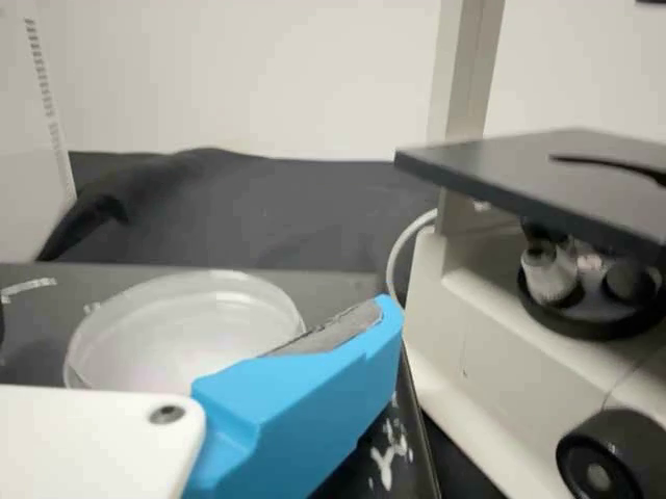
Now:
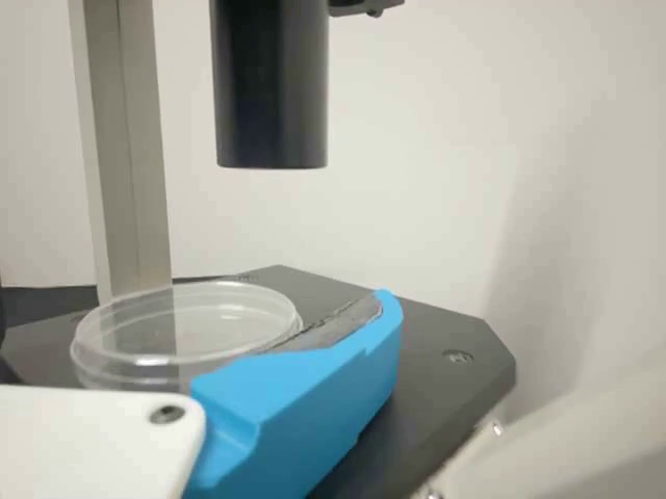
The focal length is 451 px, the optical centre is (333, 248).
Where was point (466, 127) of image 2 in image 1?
out of view
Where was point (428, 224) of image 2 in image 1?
out of view
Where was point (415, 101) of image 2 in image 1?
out of view
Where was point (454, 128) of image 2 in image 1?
out of view
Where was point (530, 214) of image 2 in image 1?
out of view
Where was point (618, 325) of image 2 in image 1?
out of view
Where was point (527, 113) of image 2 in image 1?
out of view
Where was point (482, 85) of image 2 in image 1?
out of view
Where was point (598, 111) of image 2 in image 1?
out of view
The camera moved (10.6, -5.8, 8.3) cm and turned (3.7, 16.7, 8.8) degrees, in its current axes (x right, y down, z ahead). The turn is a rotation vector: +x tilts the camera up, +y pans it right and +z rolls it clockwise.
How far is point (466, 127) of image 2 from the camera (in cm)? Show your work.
In image 1: out of view, so can't triangulate
Depth by eye ≈ 42.2 cm
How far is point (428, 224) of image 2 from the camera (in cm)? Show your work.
In image 1: out of view, so can't triangulate
Depth by eye ≈ 46.4 cm
